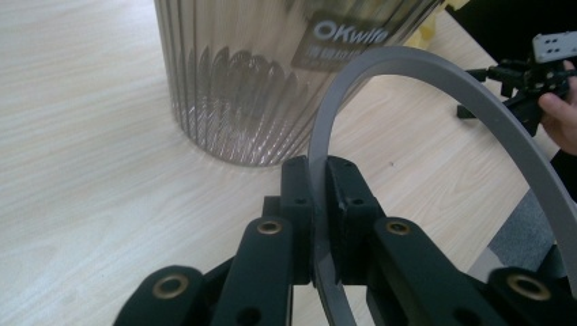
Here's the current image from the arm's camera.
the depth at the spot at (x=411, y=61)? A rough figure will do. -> Depth: 7 inches.
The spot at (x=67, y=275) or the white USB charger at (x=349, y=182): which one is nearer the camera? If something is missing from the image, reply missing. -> missing
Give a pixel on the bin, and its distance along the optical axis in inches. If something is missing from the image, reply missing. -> (x=272, y=75), 7 inches
